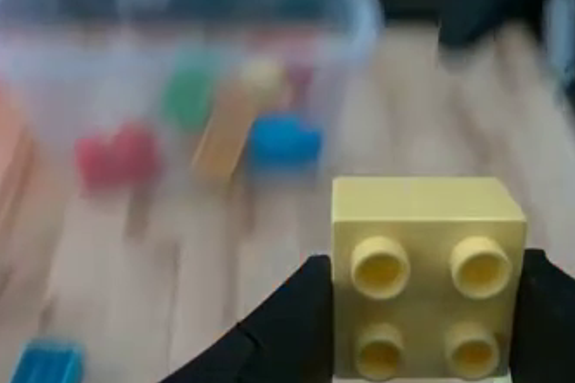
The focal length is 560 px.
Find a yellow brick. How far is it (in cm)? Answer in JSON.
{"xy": [426, 231], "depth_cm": 9.2}
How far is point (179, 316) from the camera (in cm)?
38.6
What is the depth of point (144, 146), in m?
0.41
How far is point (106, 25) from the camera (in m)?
0.54
